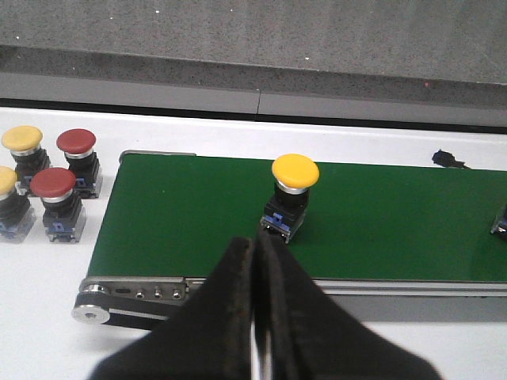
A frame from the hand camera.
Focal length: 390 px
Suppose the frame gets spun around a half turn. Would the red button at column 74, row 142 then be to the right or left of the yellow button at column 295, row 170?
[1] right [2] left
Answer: 1
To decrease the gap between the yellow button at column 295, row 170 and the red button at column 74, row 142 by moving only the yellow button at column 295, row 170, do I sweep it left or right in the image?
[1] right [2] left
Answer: 2
